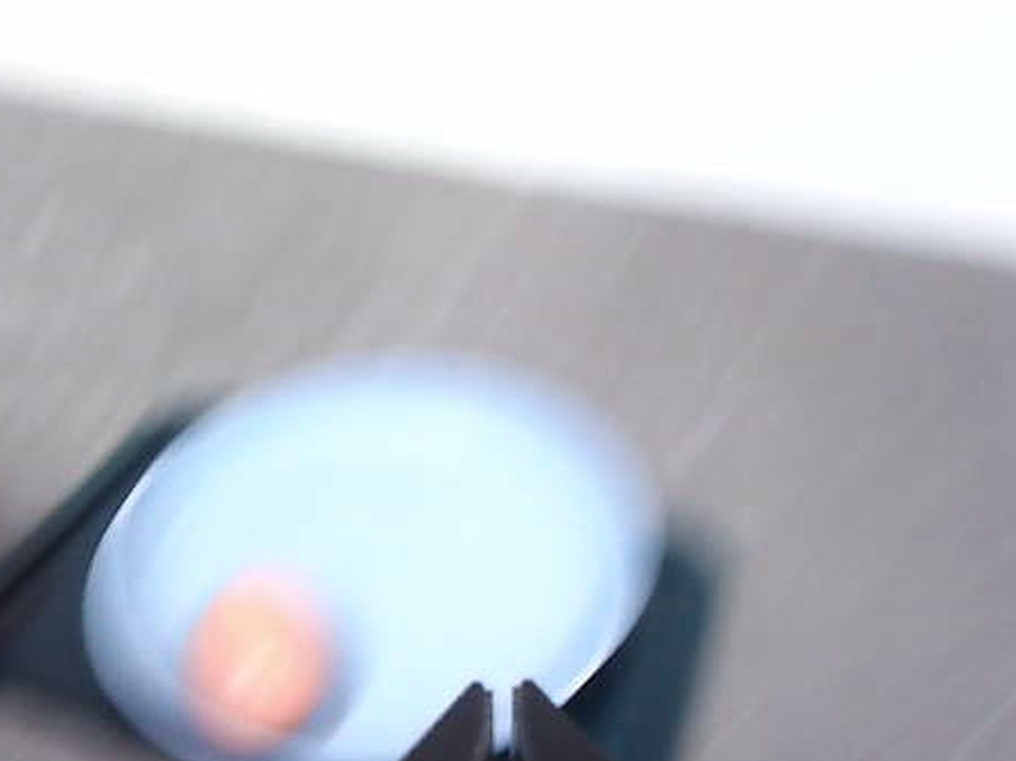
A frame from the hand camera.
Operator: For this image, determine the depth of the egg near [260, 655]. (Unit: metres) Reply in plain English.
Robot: Measured from the camera, the egg near [260, 655] is 0.319 metres away.
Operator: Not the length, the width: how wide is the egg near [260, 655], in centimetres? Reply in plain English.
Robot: Edge to edge, the egg near [260, 655] spans 5.1 centimetres.
